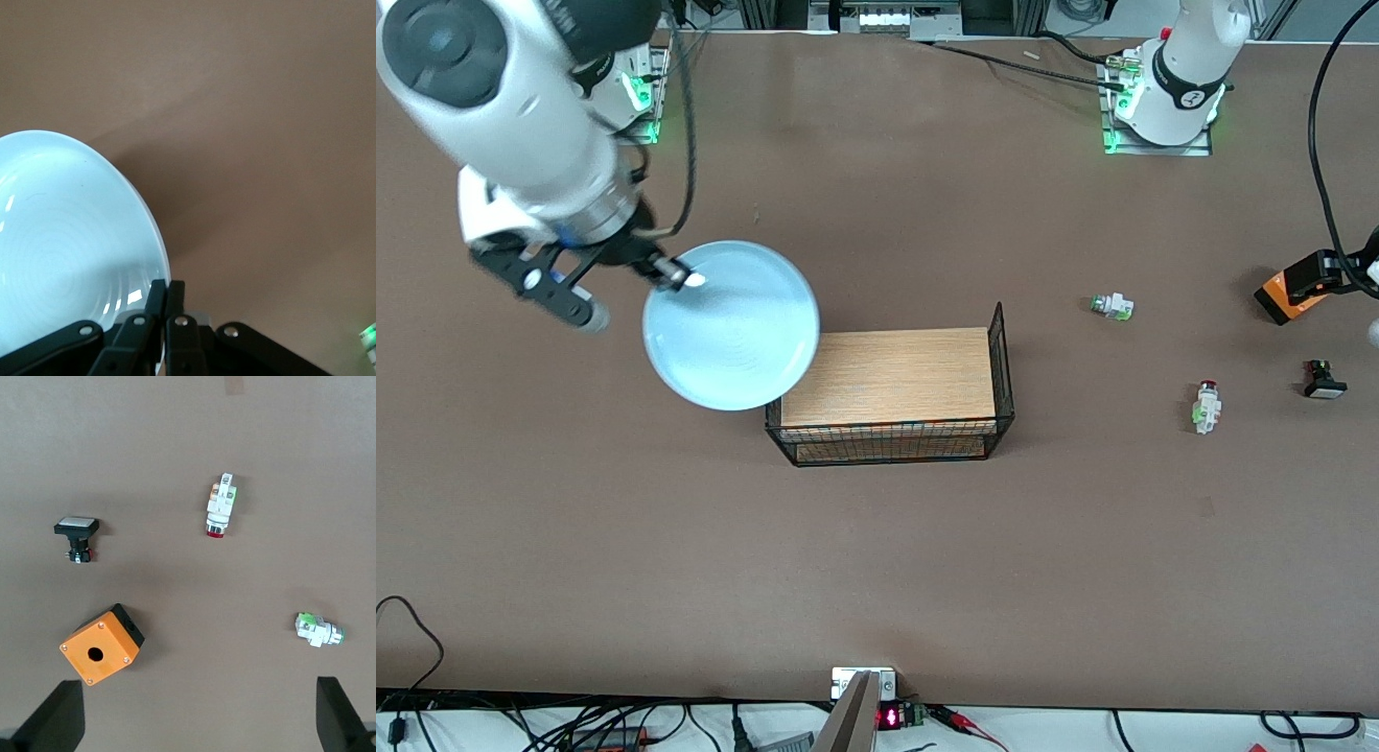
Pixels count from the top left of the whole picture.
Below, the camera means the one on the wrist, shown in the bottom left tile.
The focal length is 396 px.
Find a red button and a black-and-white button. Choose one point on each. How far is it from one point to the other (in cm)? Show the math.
Red button: pixel (220, 503), depth ≈ 49.5 cm
Black-and-white button: pixel (76, 538), depth ≈ 52.9 cm
Offset in the image plane ≈ 19.8 cm
Depth offset = 52.9 − 49.5 = 3.4 cm
Distance = √(offset in the image plane² + depth offset²) = √(19.8² + 3.4²) = 20.1 cm
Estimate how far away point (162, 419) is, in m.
0.507
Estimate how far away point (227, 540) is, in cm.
54.0
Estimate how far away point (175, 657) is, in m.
0.590
